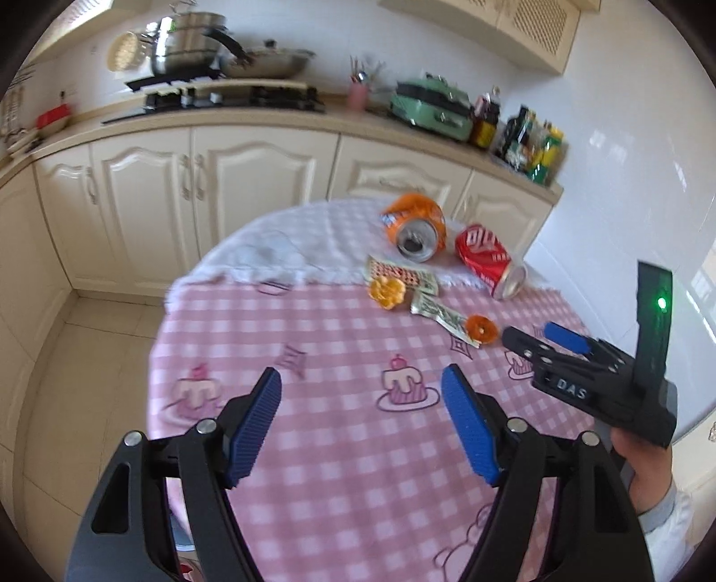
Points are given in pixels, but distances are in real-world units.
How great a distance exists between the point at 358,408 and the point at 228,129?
708mm

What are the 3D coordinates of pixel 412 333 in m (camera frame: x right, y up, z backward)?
(0.048, -0.032, -0.251)

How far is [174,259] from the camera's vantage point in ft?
2.624

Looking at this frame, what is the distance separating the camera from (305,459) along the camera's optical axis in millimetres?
151

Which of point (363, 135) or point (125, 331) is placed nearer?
point (363, 135)

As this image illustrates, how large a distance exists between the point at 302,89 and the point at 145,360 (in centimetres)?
112.8

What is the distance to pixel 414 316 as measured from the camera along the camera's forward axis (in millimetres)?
267

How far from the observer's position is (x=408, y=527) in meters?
0.128

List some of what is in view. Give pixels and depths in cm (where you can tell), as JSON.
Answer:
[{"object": "crushed red can", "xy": [490, 260], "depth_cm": 32.5}, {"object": "crushed orange can", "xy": [416, 224], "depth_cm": 31.2}, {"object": "pale wrapper", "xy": [441, 314], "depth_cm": 27.2}, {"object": "white wall", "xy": [627, 179]}, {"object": "patterned wrapper", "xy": [398, 273], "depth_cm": 29.5}]

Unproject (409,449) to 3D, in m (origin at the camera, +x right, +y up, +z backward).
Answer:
(0.035, -0.105, -0.171)

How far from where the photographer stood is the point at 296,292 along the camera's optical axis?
0.830 feet

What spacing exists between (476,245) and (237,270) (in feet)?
0.937

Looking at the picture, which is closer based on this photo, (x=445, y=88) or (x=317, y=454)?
(x=317, y=454)

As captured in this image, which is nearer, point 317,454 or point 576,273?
point 317,454

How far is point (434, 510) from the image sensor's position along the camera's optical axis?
0.139 meters

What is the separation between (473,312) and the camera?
0.295 meters

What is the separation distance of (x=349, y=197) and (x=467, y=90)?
879 mm

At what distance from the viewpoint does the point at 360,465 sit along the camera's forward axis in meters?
0.156
